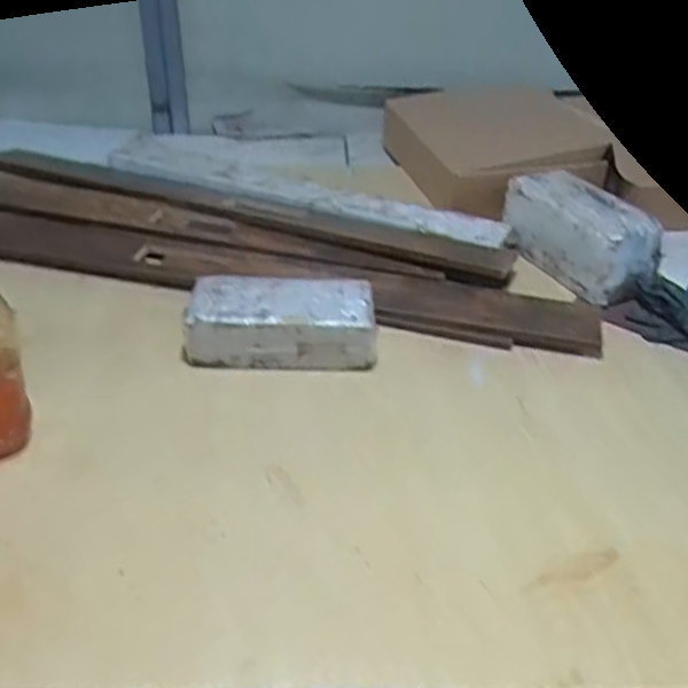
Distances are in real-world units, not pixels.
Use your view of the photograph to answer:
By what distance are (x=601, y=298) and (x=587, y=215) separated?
110mm

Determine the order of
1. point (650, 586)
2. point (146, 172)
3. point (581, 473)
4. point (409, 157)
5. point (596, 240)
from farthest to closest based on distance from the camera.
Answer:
point (409, 157) → point (146, 172) → point (596, 240) → point (581, 473) → point (650, 586)

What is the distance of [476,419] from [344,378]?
0.147m

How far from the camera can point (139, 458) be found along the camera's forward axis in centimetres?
72.2

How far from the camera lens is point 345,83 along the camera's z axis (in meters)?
1.442

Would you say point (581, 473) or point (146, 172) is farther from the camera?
point (146, 172)

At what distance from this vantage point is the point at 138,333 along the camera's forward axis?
2.890 feet

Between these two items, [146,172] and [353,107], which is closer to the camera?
[146,172]

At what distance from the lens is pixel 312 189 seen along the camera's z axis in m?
1.097

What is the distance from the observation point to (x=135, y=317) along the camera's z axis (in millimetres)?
925

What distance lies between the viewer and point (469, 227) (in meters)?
1.027

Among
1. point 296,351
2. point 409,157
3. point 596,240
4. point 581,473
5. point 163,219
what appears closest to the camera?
point 581,473

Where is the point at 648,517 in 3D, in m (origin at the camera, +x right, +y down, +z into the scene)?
(0.272, 0.155, 0.649)

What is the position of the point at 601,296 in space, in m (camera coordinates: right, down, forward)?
(0.327, -0.060, 0.924)

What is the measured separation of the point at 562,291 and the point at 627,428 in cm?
28.4

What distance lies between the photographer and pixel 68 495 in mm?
686

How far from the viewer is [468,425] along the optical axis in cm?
73.9

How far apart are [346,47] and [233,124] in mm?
267

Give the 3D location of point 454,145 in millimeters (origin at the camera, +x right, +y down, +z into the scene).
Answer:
(207, -372, 1358)

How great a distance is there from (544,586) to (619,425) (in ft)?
0.779

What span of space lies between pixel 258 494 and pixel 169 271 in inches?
16.76

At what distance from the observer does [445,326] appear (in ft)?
2.814

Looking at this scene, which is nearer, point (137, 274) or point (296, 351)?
point (296, 351)
